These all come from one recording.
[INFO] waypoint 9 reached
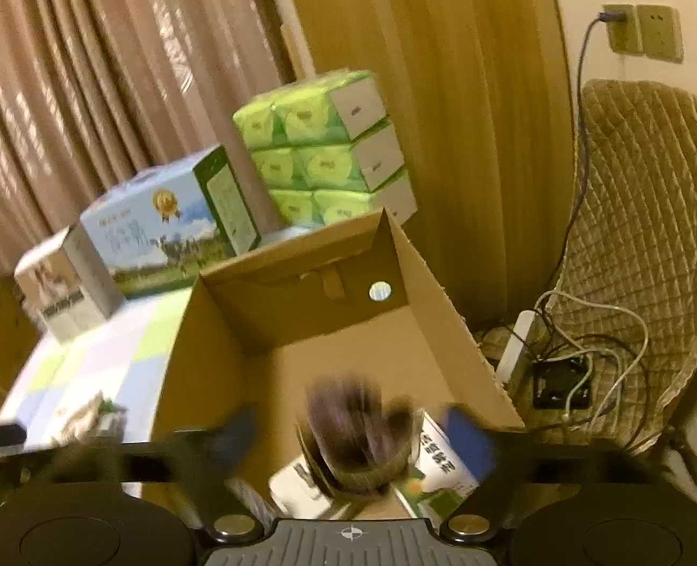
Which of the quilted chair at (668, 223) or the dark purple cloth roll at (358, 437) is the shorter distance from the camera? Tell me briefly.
I'd say the dark purple cloth roll.

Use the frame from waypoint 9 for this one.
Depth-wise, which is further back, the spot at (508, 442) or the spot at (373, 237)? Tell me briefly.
The spot at (373, 237) is more distant.

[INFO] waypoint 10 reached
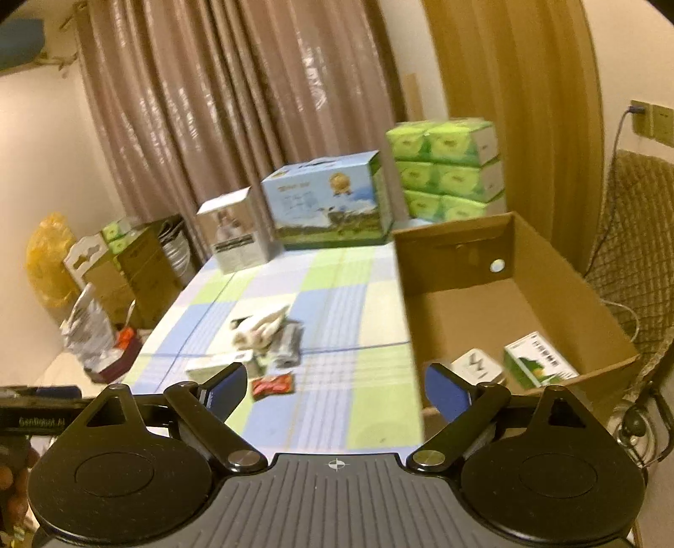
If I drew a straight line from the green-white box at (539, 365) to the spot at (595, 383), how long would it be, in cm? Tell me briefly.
I'd say 14 cm.

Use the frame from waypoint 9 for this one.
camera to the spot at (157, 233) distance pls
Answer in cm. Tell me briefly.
The depth is 62 cm.

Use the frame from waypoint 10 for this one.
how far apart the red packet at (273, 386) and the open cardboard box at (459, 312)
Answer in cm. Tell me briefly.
I'd say 32 cm.

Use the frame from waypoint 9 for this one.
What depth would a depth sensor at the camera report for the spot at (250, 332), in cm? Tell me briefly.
Roughly 46 cm.

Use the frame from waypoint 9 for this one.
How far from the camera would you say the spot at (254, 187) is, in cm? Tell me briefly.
Roughly 78 cm from the viewpoint.

